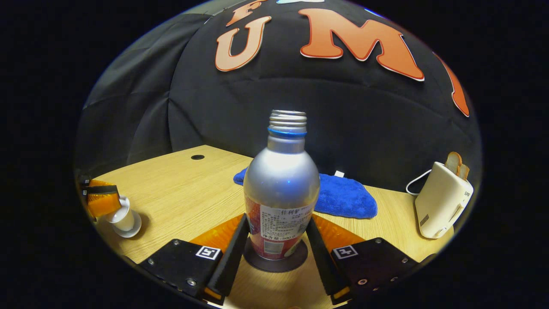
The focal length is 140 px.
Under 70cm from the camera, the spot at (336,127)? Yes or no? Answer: Yes
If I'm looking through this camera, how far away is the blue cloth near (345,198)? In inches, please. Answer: About 10.8in
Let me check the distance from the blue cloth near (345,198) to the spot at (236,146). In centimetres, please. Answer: About 43.0cm
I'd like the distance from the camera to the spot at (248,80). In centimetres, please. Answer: About 36.8cm
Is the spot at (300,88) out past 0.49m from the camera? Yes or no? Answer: No
